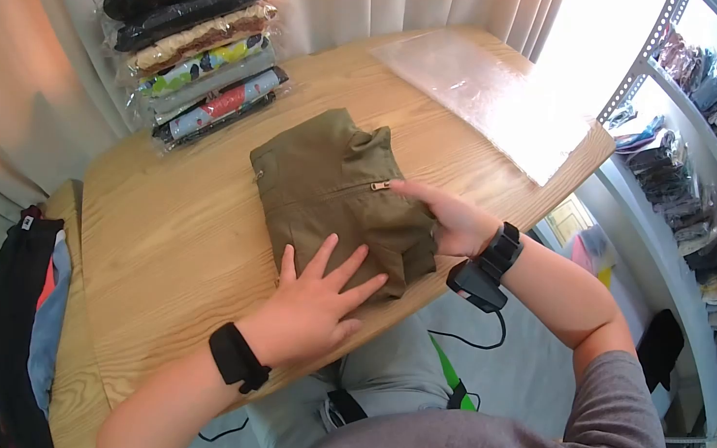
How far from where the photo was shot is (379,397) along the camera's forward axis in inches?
16.04

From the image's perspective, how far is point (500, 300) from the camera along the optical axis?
292mm

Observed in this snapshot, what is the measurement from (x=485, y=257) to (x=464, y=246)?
0.029m

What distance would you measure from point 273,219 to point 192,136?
0.846 feet

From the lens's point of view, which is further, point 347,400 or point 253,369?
point 347,400

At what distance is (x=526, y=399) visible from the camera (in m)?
0.912

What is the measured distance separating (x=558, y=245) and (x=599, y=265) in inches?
9.86

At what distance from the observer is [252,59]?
423mm

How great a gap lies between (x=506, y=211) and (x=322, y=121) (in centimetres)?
30.5

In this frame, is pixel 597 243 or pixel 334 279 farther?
pixel 597 243

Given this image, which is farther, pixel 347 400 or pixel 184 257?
pixel 347 400

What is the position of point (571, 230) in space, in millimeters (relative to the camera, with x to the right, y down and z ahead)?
(981, 16, 1117)

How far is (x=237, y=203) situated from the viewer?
0.409 meters

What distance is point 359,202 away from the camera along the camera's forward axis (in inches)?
14.12

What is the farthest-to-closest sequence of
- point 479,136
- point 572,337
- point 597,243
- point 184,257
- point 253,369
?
point 597,243 → point 479,136 → point 184,257 → point 572,337 → point 253,369

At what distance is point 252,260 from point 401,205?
0.661 feet

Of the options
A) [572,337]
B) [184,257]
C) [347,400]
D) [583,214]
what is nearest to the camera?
[572,337]

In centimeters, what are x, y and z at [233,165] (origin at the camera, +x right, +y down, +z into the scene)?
(-19.9, -9.5, 44.2)

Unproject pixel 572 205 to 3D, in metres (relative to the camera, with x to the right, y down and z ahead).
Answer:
(1.027, -0.102, 1.164)

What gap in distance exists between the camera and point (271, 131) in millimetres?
479

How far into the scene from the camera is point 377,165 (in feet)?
1.260

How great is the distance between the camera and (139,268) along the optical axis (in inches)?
13.98

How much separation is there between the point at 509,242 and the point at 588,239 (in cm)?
117.2
